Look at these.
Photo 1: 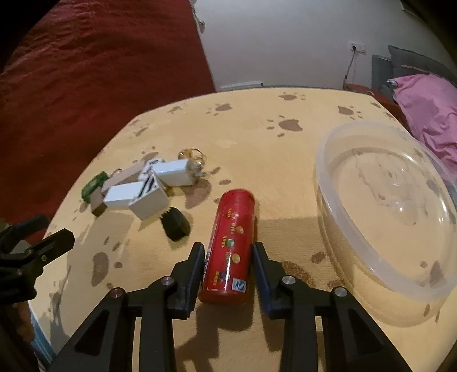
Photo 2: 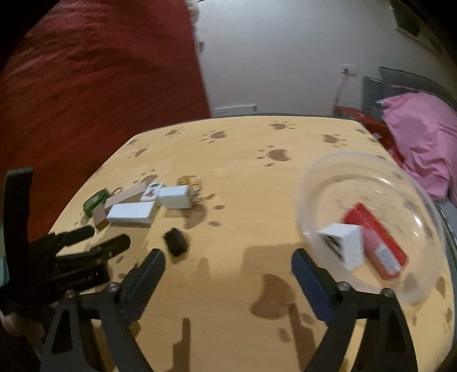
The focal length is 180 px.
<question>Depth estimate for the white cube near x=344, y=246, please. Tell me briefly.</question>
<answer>Depth: 13.3 centimeters.</answer>
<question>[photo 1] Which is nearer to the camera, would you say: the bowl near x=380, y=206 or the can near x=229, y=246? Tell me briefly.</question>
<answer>I'd say the can.</answer>
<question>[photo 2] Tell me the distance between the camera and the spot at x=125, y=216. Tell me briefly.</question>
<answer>22.7 centimeters or so.</answer>
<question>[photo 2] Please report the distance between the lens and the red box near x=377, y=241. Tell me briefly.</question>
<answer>The red box near x=377, y=241 sits about 12.4 centimeters away.</answer>
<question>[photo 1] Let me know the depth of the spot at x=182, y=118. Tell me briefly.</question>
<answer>Close to 36.1 centimeters.</answer>
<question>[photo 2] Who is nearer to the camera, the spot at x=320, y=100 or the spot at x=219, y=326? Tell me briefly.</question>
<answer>That's the spot at x=219, y=326.</answer>
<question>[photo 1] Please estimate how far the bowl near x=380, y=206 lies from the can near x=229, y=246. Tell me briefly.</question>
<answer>Just about 15.8 centimeters.</answer>
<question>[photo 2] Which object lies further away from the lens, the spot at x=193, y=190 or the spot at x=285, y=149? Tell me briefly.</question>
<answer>That would be the spot at x=285, y=149.</answer>
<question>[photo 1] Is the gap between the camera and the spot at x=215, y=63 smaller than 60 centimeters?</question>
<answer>no</answer>
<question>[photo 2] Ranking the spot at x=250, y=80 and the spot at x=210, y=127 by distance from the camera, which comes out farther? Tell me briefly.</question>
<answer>The spot at x=250, y=80 is farther.</answer>
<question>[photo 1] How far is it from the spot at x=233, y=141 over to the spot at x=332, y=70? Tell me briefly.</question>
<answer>Approximately 159.0 centimeters.</answer>
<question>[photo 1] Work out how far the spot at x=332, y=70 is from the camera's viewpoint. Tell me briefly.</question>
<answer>About 101.8 centimeters.</answer>
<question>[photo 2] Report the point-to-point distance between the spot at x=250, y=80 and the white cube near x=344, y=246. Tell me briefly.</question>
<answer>They're about 164.8 centimeters apart.</answer>
